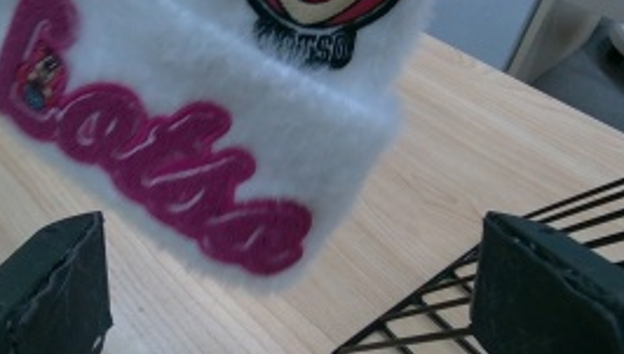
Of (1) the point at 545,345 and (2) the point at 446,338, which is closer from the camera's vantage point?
(1) the point at 545,345

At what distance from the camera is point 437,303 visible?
0.307m

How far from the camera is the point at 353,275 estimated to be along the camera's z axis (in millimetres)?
313

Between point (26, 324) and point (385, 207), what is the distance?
1.018 ft

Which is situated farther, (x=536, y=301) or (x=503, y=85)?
(x=503, y=85)

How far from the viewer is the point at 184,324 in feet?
0.887

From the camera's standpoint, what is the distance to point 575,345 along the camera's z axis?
7.6cm

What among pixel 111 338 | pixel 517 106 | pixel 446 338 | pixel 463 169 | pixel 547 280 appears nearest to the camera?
pixel 547 280

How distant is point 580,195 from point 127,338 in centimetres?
32.0

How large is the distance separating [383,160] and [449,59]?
17.7 cm

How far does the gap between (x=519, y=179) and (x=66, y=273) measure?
14.91 inches

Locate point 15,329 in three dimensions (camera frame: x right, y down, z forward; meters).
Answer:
(-0.038, 0.019, 0.060)

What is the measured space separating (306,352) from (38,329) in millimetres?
221

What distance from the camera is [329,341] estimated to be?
0.278 m

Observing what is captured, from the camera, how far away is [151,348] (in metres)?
0.257

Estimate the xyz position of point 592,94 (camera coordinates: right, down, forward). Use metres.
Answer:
(0.835, -0.244, 1.666)

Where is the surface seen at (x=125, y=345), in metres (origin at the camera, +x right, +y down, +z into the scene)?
(-0.099, 0.090, 0.255)

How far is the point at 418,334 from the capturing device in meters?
0.290

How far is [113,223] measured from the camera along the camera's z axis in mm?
315

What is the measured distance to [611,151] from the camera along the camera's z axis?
1.455 ft

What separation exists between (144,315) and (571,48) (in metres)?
1.846

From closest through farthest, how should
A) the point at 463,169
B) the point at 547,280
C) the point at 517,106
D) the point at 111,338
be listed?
the point at 547,280
the point at 111,338
the point at 463,169
the point at 517,106

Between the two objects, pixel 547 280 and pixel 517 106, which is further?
pixel 517 106
